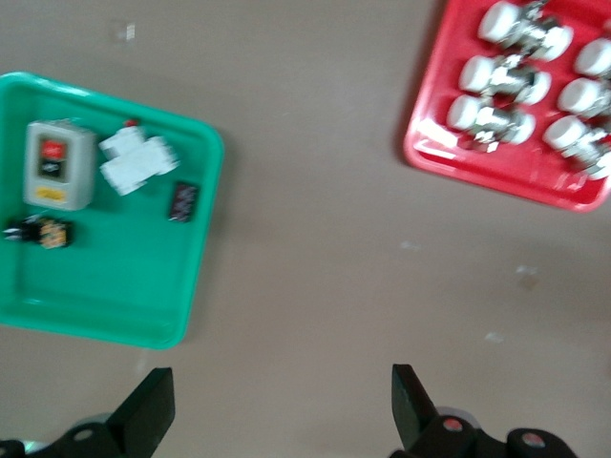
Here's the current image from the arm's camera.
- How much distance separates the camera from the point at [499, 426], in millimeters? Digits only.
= 711
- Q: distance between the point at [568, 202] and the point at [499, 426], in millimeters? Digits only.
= 452
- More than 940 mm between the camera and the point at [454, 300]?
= No
